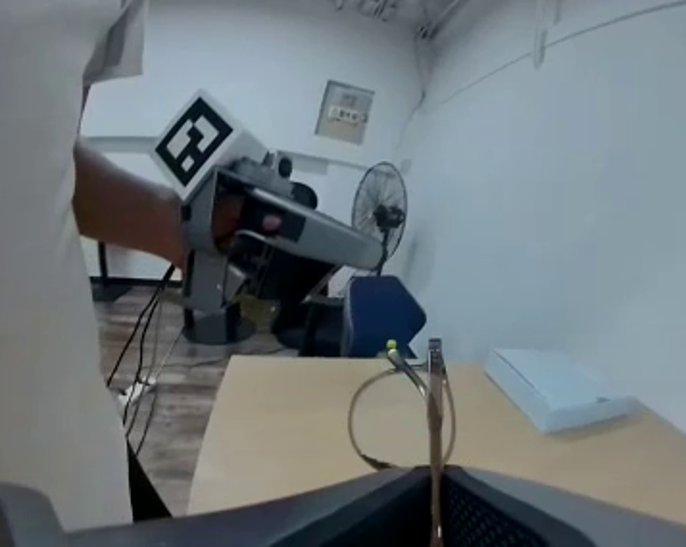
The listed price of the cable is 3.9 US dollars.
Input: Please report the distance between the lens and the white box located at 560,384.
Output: Its depth is about 45.3 centimetres.
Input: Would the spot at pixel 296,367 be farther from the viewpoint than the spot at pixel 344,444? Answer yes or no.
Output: yes
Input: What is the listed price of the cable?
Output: The listed price of the cable is 3.9 US dollars.
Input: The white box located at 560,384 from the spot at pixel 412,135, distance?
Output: Looks like 274.1 centimetres.
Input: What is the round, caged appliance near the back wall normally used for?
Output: Circulating air for cooling
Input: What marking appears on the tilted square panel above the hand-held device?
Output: The panel bears a black-and-white square marker pattern.
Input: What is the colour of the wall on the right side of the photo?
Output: The wall on the right side is white.
